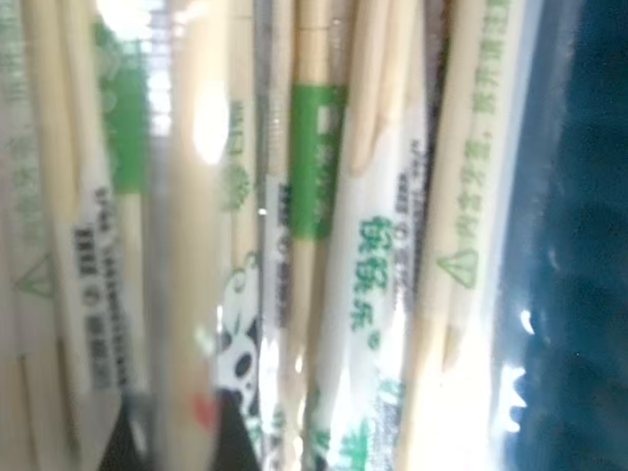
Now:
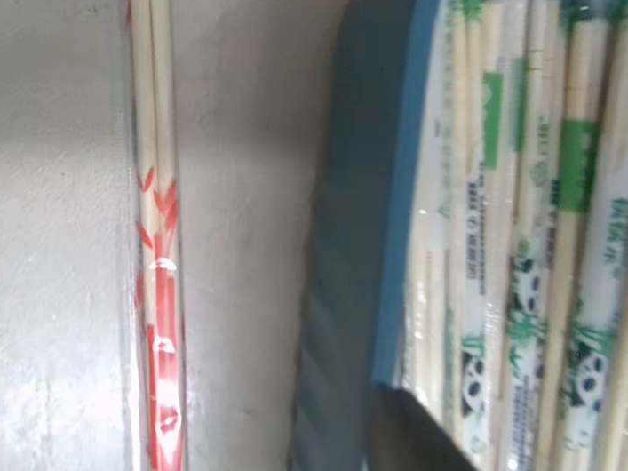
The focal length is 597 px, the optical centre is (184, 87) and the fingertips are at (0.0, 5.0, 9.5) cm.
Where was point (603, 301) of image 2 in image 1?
[350, 389]
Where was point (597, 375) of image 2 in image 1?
out of view
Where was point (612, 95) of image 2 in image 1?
[362, 36]
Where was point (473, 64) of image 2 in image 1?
[71, 9]
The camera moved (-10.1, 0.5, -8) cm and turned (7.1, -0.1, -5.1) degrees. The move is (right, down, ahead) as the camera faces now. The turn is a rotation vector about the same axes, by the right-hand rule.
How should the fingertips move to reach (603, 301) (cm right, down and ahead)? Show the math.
In image 1: (350, 389)
Lens distortion: small
With the camera's turn undone = (350, 389) rotated by (-7.1, 0.1, 5.1) degrees = (331, 504)
Disparity in x = 331 − 603 = -272 px
Pixels from centre = 331 − 184 = 147 px
Depth = (focal length × move right − pixels from centre × move ahead) ÷ disparity = (597 × (-10.1) − 147 × (-8)) ÷ (-272) = (-6029.7 − (-1176)) ÷ (-272) = -4853.7 ÷ (-272) = 17.8 cm
Right of the camera ≈ 12.6 cm
Down from the camera ≈ 6.0 cm
From the fingertips = (right, down, depth) − fingertips = (12.6, 6.0, 17.8) − (0.0, 5.0, 9.5) = (12.6, 1.0, 8.3) cm
Between the fingers? no
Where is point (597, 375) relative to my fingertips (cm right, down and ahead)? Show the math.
In image 1: out of view, so can't triangulate
Estimated depth ≈ 18.0 cm
Right of the camera ≈ 12.5 cm
Down from the camera ≈ 8.2 cm
From the fingertips = (right, down, depth) − fingertips = (12.5, 8.2, 18.0) − (0.0, 5.0, 9.5) = (12.5, 3.2, 8.5) cm
Between the fingers? no
